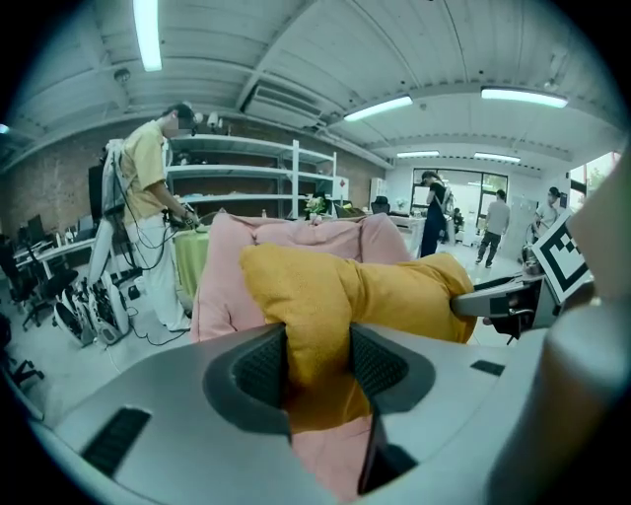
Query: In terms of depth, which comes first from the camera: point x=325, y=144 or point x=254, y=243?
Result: point x=254, y=243
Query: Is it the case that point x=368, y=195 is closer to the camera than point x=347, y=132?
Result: no
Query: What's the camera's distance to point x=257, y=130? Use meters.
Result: 2.25
